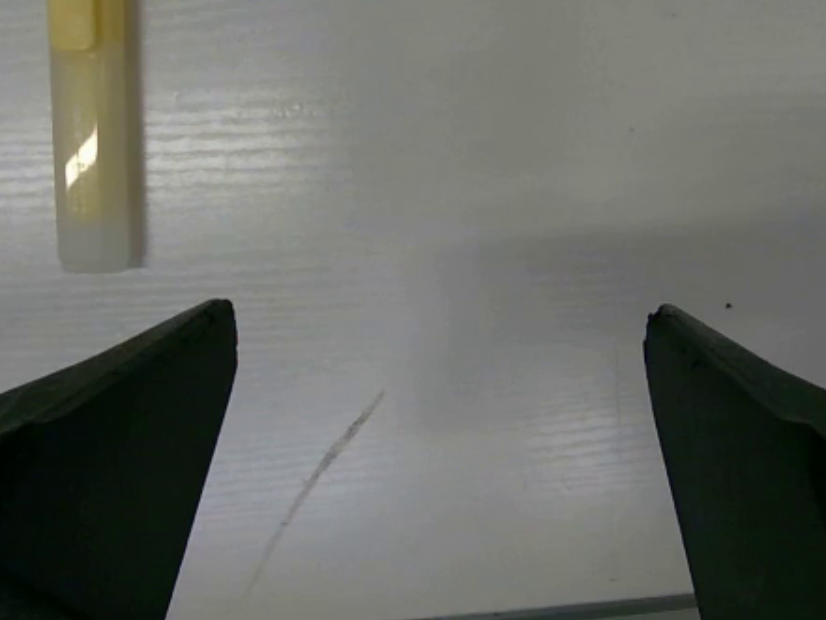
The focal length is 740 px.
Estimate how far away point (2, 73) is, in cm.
25.1
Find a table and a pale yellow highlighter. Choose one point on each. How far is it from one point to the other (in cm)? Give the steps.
Table: at (600, 60), depth ≈ 25.0 cm
Pale yellow highlighter: at (90, 90), depth ≈ 24.0 cm
Gap across the image ≈ 16.9 cm
Depth gap = 25.0 − 24.0 = 1.0 cm
Distance = √(gap across the image² + depth gap²) = √(16.9² + 1.0²) = 16.9 cm
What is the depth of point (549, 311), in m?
0.258
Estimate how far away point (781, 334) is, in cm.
25.9
